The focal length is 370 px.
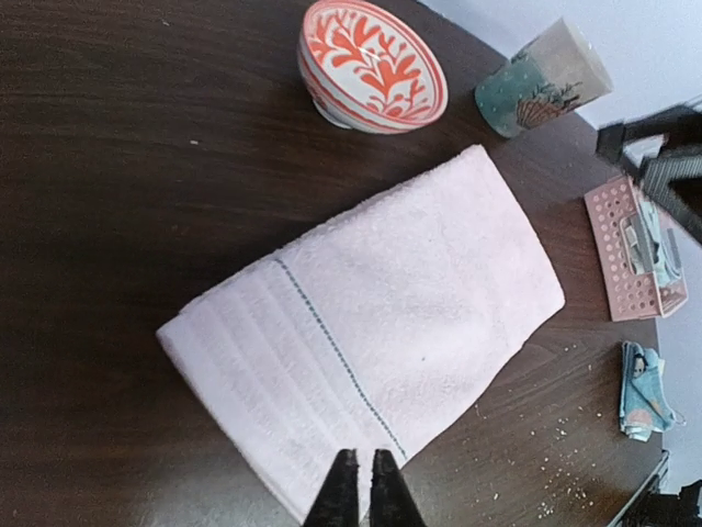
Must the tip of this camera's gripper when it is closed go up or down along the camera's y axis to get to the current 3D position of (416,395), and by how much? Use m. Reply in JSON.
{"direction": "down", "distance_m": 0.022}

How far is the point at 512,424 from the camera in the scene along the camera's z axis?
11.24 inches

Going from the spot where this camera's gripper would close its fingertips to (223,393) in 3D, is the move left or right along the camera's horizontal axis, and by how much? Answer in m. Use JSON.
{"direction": "left", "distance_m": 0.066}

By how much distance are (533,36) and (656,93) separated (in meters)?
0.362

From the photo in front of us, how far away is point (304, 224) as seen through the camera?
22.5cm

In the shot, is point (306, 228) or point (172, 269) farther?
point (306, 228)

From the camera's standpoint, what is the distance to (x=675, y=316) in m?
0.580

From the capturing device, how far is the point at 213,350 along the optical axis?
0.163 metres

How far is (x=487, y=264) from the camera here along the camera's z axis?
278 mm

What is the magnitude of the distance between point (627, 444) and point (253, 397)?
0.564 meters

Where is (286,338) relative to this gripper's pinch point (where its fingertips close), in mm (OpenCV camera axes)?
(-38, -21, 89)

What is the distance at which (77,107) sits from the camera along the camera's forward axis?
0.160 meters

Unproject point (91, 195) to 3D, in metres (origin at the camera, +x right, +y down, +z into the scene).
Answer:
(-0.145, -0.042, 0.159)

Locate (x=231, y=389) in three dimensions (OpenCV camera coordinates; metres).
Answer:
(-0.061, 0.054, 0.163)

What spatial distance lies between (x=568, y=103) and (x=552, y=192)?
13.6cm

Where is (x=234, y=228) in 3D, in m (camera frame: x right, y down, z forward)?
(-0.072, -0.026, 0.200)

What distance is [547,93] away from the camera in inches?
11.93

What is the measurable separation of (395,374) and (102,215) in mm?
189

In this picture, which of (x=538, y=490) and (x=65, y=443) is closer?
(x=65, y=443)

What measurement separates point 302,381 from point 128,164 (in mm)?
155

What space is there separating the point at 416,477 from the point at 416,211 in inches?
7.22

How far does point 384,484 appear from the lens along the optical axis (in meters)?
0.073

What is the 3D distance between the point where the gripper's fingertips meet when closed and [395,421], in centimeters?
12.1

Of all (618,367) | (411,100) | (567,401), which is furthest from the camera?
(618,367)

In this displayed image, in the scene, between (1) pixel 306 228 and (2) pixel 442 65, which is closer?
(1) pixel 306 228

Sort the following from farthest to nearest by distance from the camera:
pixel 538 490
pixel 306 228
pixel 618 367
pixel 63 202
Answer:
1. pixel 618 367
2. pixel 538 490
3. pixel 306 228
4. pixel 63 202

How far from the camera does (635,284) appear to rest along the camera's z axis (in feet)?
1.328
